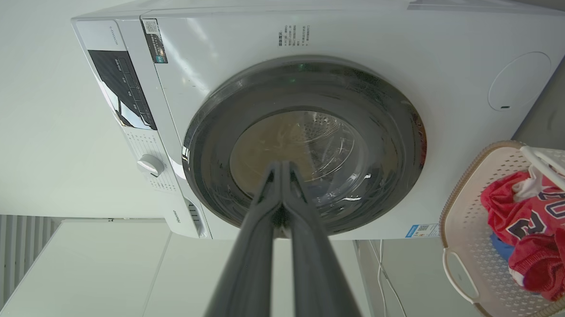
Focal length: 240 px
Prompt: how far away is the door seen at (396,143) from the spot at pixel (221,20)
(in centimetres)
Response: roughly 35.8 cm

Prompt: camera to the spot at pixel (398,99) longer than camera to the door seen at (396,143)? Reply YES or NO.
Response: NO

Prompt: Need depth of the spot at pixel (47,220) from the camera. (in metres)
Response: roughly 1.635 m

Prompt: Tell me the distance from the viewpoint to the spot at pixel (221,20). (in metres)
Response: roughly 0.335 m

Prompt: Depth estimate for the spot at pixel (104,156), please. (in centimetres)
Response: roughly 121.8 cm

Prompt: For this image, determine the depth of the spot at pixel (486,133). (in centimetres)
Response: roughly 47.7 cm

